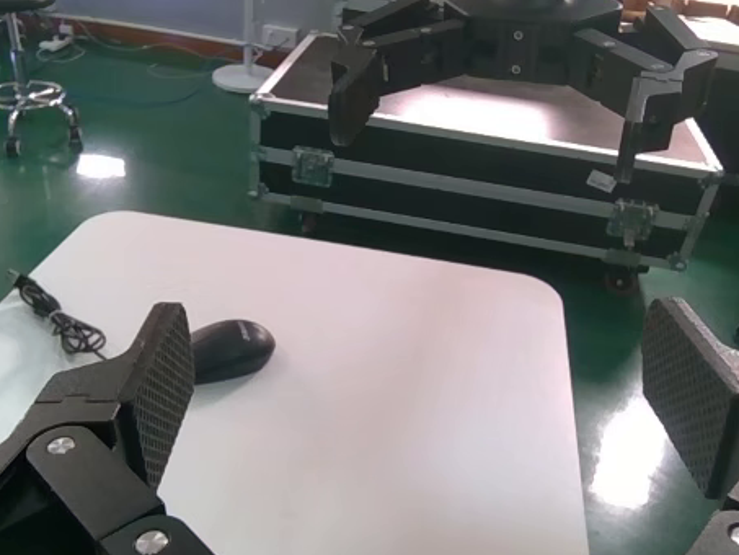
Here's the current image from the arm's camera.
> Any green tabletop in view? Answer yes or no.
no
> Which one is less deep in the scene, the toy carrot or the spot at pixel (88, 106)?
no toy carrot in view
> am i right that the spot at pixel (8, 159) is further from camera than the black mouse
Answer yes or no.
yes
